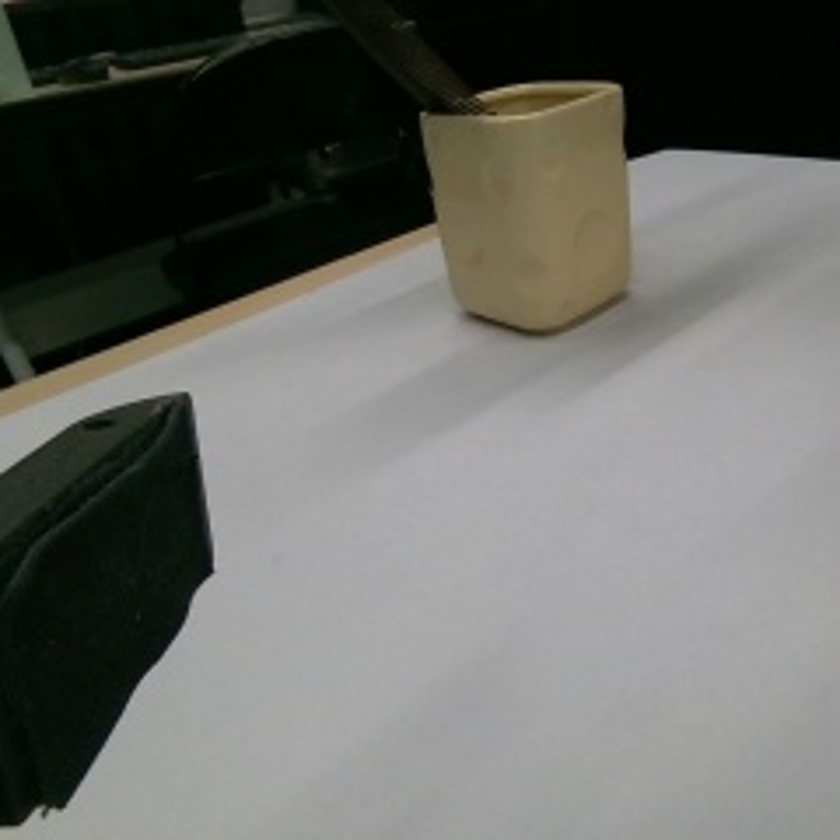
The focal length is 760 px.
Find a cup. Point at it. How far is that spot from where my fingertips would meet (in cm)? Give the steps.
Where the fingertips would meet: pixel (589, 434), depth ~ 11.2 cm
Cup: pixel (530, 159), depth ~ 34.6 cm
Forward = object depth - fingertip depth = 34.6 - 11.2 = 23.4 cm
Right of the fingertips ~ -0.6 cm
Down from the fingertips ~ -12.1 cm
Straight-line distance = sqrt(forward**2 + right**2 + down**2) = sqrt(23.4**2 + (-0.6)**2 + (-12.1)**2) = 26.4 cm
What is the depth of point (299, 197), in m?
1.557
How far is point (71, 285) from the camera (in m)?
1.498
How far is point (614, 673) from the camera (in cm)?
20.8
